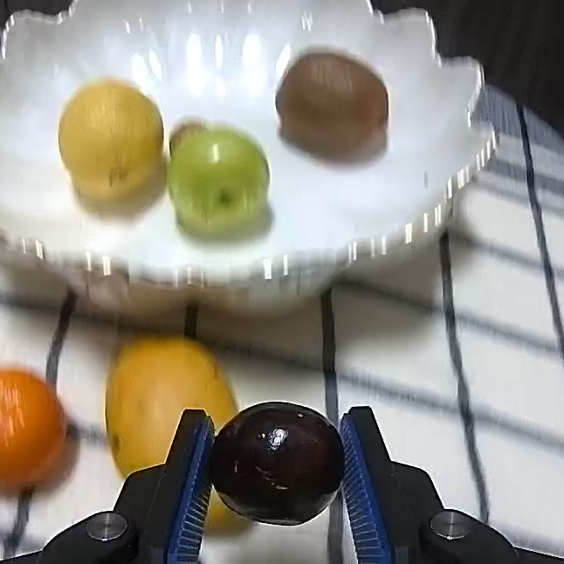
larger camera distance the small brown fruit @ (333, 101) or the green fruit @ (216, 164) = the small brown fruit
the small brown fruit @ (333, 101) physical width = 6.0 centimetres
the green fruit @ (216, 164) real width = 4.5 centimetres
